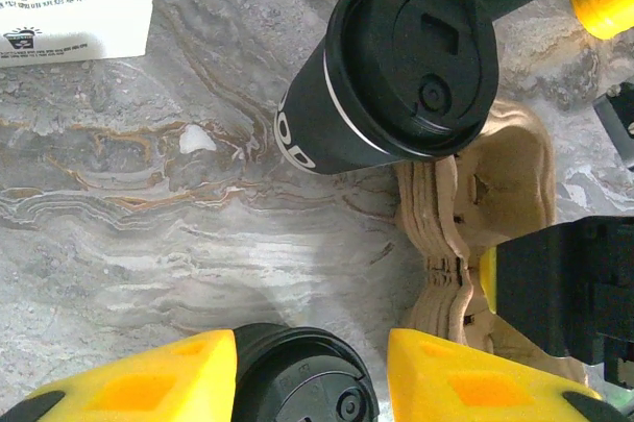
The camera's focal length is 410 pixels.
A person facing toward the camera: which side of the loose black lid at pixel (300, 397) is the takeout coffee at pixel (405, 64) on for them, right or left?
Left.
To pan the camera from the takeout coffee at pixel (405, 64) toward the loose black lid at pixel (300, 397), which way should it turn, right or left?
Left.
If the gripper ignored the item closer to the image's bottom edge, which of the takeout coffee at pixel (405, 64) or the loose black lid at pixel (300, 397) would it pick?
The takeout coffee.
